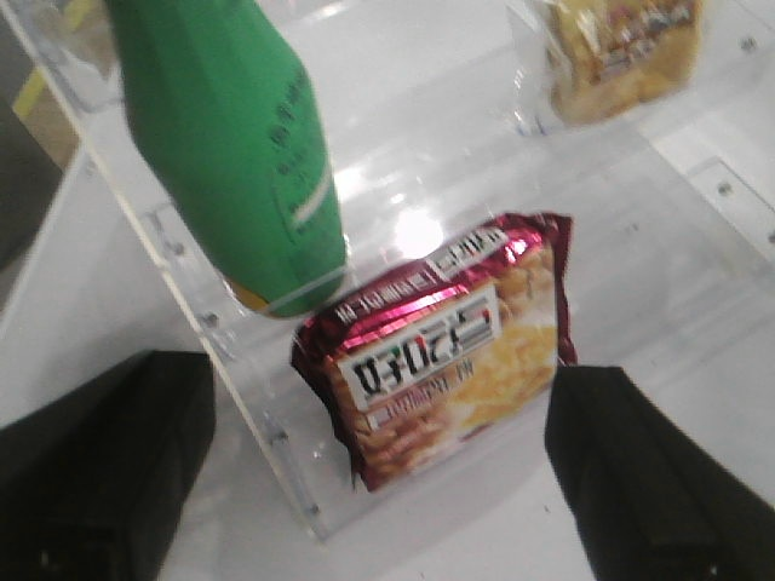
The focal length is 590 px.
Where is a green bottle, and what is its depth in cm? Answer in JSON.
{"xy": [222, 111], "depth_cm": 18.3}
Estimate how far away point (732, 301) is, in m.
0.393
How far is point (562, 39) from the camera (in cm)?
27.8
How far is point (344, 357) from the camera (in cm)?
25.4
